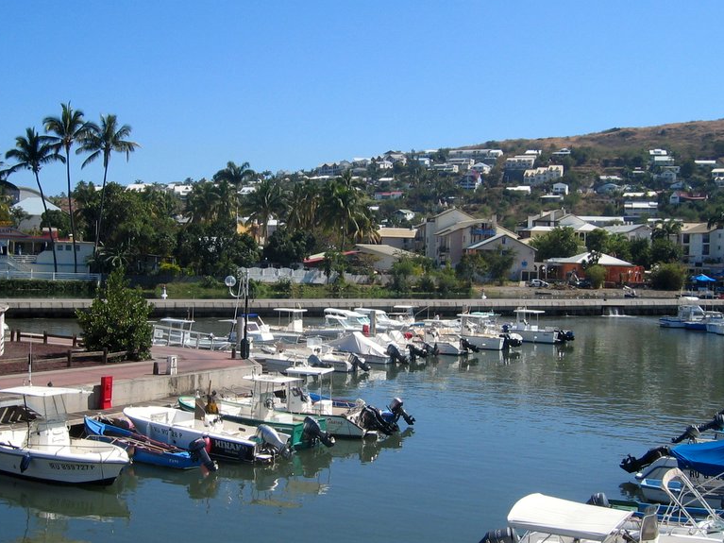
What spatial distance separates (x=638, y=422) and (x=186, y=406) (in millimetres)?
19367

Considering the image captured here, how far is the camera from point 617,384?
49.4 metres

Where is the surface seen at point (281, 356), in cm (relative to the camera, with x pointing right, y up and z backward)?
(-451, -478, -4943)

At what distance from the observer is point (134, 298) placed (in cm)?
3837

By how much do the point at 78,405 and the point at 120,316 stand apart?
7.91 meters

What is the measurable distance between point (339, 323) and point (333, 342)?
1029cm

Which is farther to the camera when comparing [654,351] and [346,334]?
[654,351]

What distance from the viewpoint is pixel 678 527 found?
63.9ft

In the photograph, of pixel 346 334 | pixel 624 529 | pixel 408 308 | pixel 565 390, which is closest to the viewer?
pixel 624 529

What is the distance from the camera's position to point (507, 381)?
165ft

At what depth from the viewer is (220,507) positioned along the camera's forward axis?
78.5 feet

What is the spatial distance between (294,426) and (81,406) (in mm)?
7356

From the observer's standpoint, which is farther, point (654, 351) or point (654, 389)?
point (654, 351)

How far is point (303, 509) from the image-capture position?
2408cm

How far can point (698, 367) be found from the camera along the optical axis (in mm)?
58840

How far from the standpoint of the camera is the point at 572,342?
71186 mm

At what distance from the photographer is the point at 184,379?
34842mm

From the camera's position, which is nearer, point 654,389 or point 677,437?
point 677,437

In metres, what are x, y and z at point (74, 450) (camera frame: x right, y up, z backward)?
(-8.24, -5.14, -24.97)

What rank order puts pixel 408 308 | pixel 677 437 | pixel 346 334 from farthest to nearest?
pixel 408 308 > pixel 346 334 > pixel 677 437

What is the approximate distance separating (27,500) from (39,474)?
1023mm

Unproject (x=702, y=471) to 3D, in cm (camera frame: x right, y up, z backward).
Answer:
(941, -554, -2466)

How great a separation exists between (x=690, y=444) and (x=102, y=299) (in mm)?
24721
